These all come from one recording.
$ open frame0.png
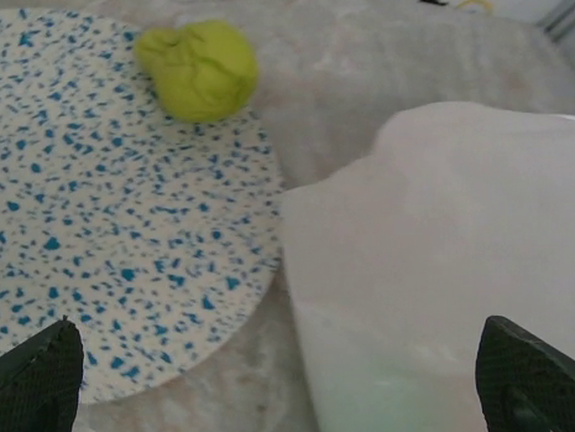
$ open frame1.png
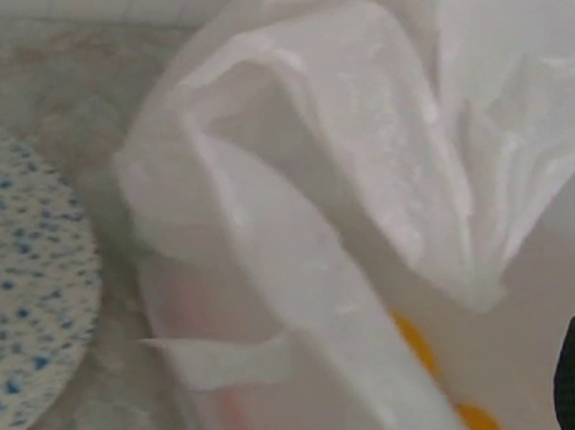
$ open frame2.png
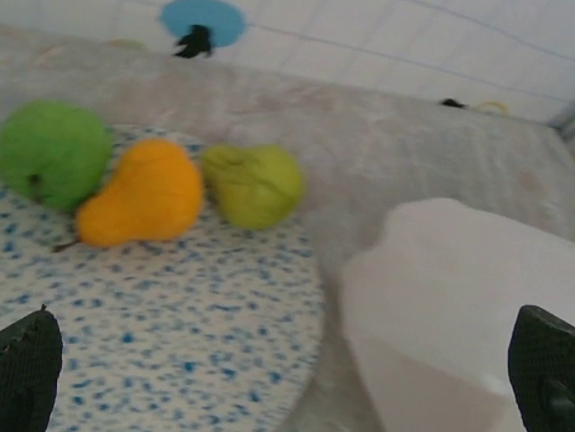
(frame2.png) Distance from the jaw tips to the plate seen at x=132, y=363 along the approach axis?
0.138 m ahead.
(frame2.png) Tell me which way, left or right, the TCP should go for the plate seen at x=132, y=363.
I'm going with left.
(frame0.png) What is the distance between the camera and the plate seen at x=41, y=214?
It's 0.264 m away.
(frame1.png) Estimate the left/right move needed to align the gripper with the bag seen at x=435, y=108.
For the bag seen at x=435, y=108: 0.074 m to the right.
